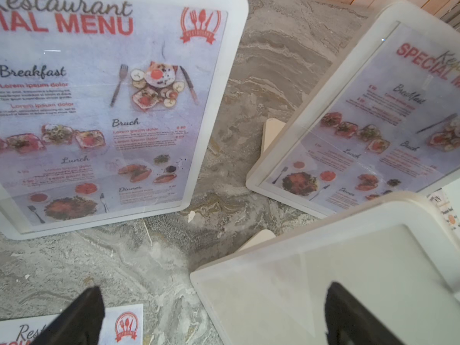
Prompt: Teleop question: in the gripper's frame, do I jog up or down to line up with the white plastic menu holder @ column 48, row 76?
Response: up

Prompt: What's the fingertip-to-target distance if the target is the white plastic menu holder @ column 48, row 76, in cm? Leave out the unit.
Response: 12.0

